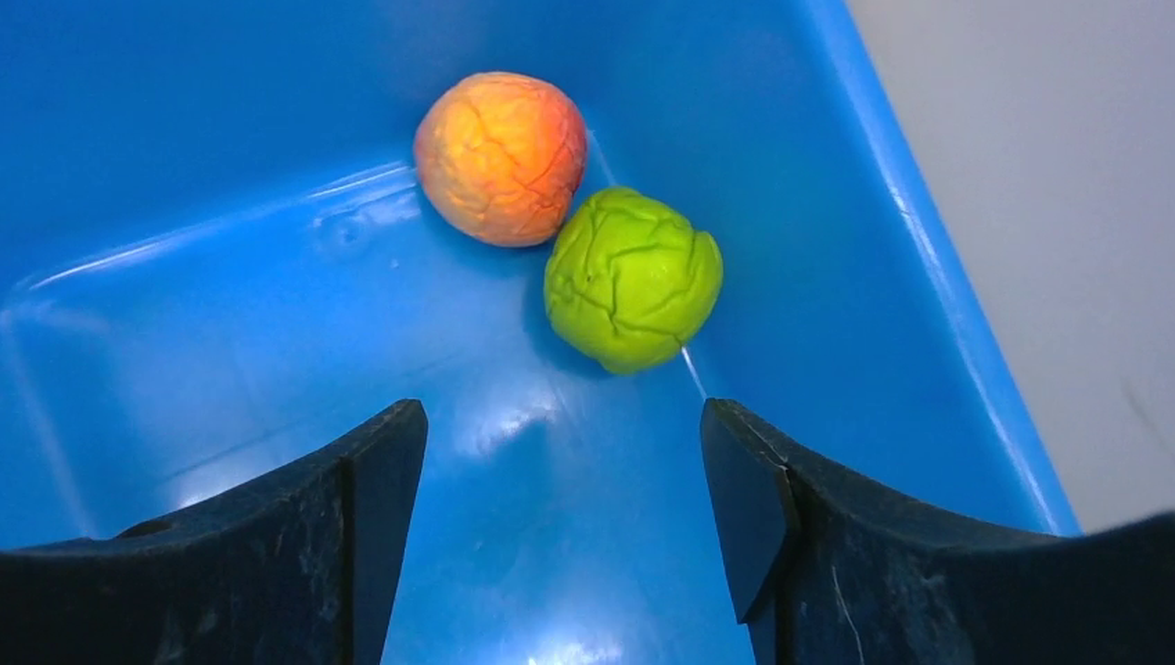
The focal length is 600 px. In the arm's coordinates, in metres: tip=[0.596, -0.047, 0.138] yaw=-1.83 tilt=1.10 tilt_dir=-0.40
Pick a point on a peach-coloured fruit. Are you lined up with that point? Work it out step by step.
Peach-coloured fruit: pixel (499, 148)
Spot straight below the gripper: (507, 430)
Gap right in the picture ~ -0.013 m
Gap up in the picture ~ 0.092 m
Picture right, in the arm's axes = (cos(yaw), sin(yaw)) = (cos(-1.83), sin(-1.83)) = (-0.256, -0.967)
Picture up, in the arm's axes = (-sin(yaw), cos(yaw)) = (0.967, -0.256)
Move = gap right * picture right + gap up * picture up = -0.013 * (-0.256, -0.967) + 0.092 * (0.967, -0.256) = (0.092, -0.011) m
Goal = tip + move = (0.596, -0.047) + (0.092, -0.011) = (0.688, -0.058) m
Length of the move = sqrt(0.092**2 + (-0.011)**2) = 0.093 m
Lined up (within 0.02 m)? 0.093 >= 0.02, so no
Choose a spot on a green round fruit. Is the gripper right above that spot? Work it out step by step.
Green round fruit: pixel (633, 266)
Spot straight below the gripper: (507, 430)
Gap right in the picture ~ 0.034 m
Gap up in the picture ~ 0.054 m
Picture right, in the arm's axes = (cos(yaw), sin(yaw)) = (cos(-1.83), sin(-1.83)) = (-0.256, -0.967)
Picture up, in the arm's axes = (-sin(yaw), cos(yaw)) = (0.967, -0.256)
Move = gap right * picture right + gap up * picture up = 0.034 * (-0.256, -0.967) + 0.054 * (0.967, -0.256) = (0.044, -0.047) m
Goal = tip + move = (0.596, -0.047) + (0.044, -0.047) = (0.640, -0.094) m
Length of the move = sqrt(0.044**2 + (-0.047)**2) = 0.064 m
Lined up (within 0.02 m)? 0.064 >= 0.02, so no
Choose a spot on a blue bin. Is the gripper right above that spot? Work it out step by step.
Blue bin: pixel (251, 294)
Spot straight below the gripper: (507, 430)
Gap right in the picture ~ -0.100 m
Gap up in the picture ~ 0.051 m
Picture right, in the arm's axes = (cos(yaw), sin(yaw)) = (cos(-1.83), sin(-1.83)) = (-0.256, -0.967)
Picture up, in the arm's axes = (-sin(yaw), cos(yaw)) = (0.967, -0.256)
Move = gap right * picture right + gap up * picture up = -0.100 * (-0.256, -0.967) + 0.051 * (0.967, -0.256) = (0.075, 0.084) m
Goal = tip + move = (0.596, -0.047) + (0.075, 0.084) = (0.671, 0.037) m
Length of the move = sqrt(0.075**2 + 0.084**2) = 0.113 m
Lined up (within 0.02 m)? 0.113 >= 0.02, so no
